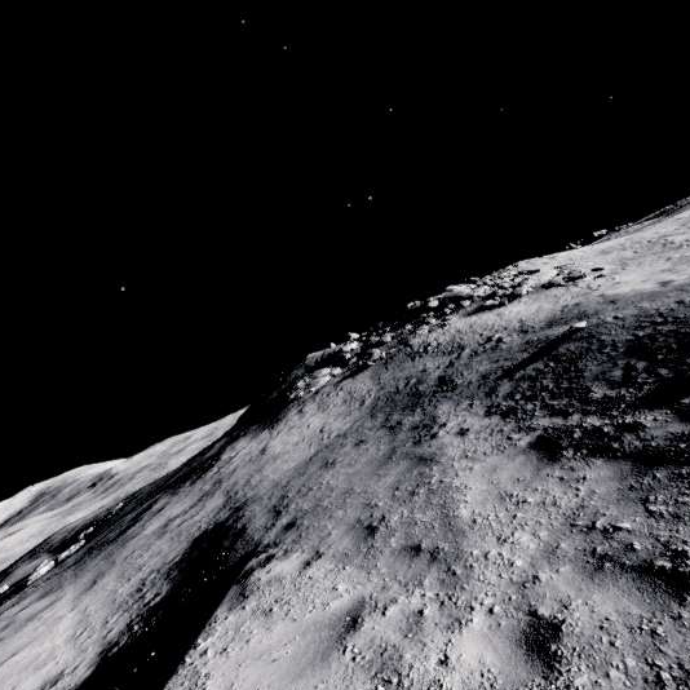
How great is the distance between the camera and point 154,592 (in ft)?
31.0

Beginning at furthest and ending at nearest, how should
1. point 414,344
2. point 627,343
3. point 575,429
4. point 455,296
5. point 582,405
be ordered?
point 455,296 > point 414,344 > point 627,343 > point 582,405 > point 575,429

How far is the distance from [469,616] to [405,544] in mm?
1905

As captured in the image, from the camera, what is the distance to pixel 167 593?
9.22 m

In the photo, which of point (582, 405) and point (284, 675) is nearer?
point (284, 675)

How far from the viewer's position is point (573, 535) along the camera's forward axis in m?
4.27

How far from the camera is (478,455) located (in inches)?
289

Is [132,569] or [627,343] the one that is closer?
[627,343]

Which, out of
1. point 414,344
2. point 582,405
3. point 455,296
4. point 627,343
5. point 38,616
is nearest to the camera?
point 582,405

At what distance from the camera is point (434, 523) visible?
5728mm

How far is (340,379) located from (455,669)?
19493 mm

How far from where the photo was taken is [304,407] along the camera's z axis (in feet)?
67.4

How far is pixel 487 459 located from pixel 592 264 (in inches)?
773

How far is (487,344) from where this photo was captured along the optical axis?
15894 millimetres

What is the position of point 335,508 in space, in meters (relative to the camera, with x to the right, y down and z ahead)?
(-0.21, 3.32, 8.37)

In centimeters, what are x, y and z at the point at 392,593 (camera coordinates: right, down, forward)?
(52, 278, 463)

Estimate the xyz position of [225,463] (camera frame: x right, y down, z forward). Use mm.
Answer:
(-5112, 5074, 17469)

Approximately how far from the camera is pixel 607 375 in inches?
342

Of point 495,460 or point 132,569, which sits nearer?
point 495,460

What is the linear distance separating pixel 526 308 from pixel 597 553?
16800 millimetres

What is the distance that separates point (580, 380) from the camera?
9.08 meters

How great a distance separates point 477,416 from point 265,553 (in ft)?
17.7

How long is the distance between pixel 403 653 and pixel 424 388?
37.0 feet
